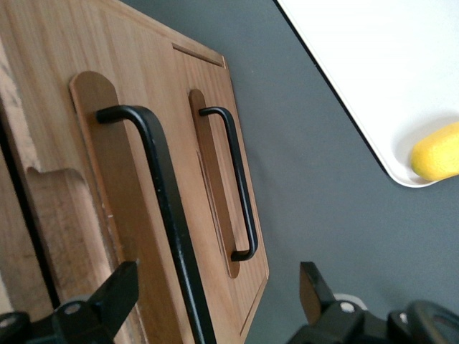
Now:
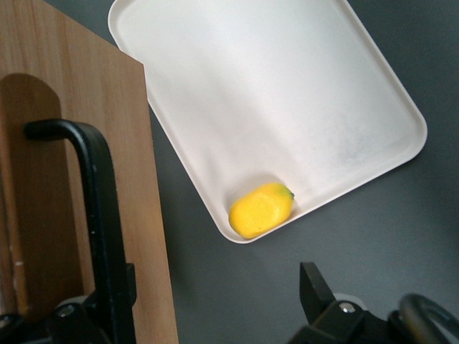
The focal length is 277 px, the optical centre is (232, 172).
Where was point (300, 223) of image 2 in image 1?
out of view
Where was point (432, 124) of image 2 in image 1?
out of view
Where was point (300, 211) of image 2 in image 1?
out of view
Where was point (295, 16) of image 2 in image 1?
out of view
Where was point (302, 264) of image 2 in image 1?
on the gripper
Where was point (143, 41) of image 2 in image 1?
out of view
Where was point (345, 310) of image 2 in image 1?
on the gripper
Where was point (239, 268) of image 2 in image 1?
[406, 213]
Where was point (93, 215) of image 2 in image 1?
on the gripper
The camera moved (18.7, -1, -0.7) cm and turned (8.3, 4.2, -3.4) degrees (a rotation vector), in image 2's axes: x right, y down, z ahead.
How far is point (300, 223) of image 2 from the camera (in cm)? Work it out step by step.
Match in image 1: out of view, so can't triangulate
Depth by eye ~ 34.5 cm
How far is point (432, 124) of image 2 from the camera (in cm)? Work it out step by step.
Match in image 1: out of view, so can't triangulate
Depth by eye ~ 29.9 cm
